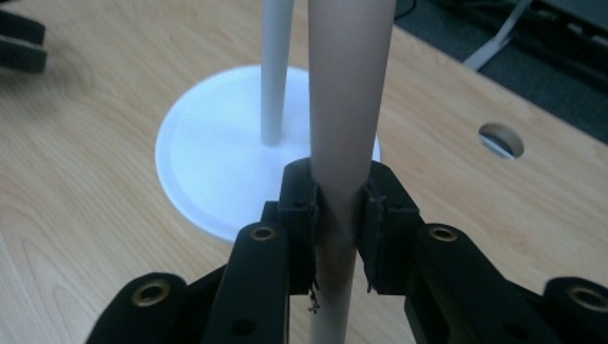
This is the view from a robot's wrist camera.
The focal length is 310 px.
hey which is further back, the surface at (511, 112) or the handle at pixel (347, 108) The surface at (511, 112) is further away.
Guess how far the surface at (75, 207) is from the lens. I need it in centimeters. Roughly 25.5 cm.
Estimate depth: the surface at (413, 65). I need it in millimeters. Maybe 394 mm.
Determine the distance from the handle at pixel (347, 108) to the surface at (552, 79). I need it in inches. Roughly 68.2 in in a straight line.
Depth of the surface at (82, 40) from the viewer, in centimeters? 36.4 cm or so.
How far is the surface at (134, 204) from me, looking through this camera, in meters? About 0.261 m from the camera.
